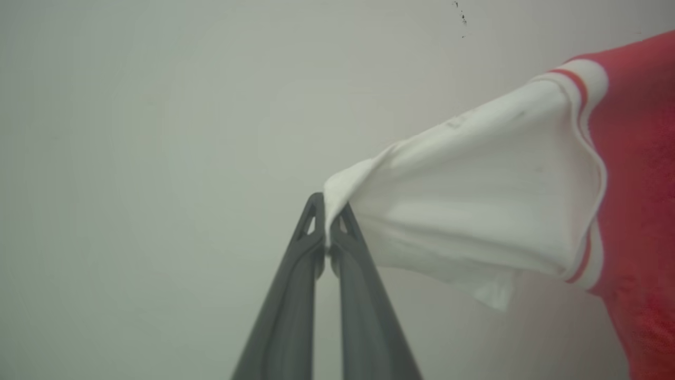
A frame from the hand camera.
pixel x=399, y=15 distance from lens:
36 centimeters.
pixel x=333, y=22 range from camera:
36 centimeters.
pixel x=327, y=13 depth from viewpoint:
36 centimeters.
